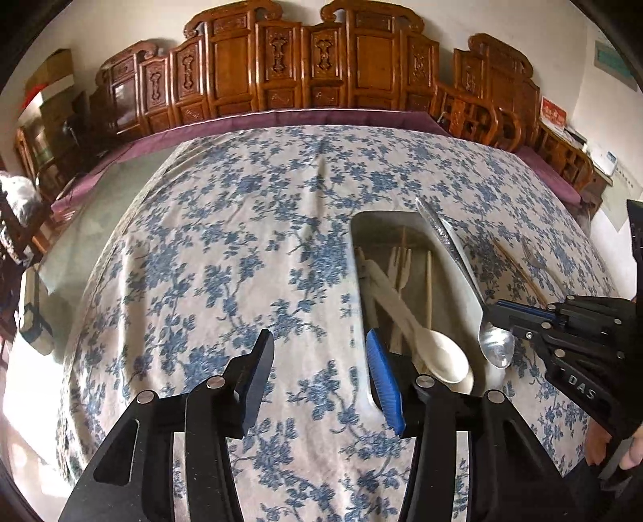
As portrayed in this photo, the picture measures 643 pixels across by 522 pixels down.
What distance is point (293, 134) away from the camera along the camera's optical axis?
0.52 m

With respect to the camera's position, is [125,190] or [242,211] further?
[125,190]

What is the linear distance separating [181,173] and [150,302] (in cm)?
31.9

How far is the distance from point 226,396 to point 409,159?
519 millimetres

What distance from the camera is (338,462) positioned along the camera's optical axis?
16.2 cm

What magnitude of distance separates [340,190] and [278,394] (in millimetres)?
306

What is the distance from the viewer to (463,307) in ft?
0.77

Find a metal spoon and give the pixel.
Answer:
(462, 265)

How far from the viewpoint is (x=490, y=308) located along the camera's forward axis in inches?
5.93

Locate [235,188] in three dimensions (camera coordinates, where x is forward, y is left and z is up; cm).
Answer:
(38.4, 14.6, 14.4)

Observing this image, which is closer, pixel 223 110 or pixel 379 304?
pixel 379 304

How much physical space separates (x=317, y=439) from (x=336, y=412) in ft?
0.10

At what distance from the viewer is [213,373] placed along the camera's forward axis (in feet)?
0.68

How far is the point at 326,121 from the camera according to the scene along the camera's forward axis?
0.87m

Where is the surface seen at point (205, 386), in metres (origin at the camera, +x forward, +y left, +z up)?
(0.073, 0.040, -0.040)

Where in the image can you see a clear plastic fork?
(537,263)

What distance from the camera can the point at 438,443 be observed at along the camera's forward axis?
0.154ft

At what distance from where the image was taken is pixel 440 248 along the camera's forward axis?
281 mm

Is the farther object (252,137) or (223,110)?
(223,110)

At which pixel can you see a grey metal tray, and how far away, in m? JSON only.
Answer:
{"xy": [362, 225], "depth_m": 0.267}
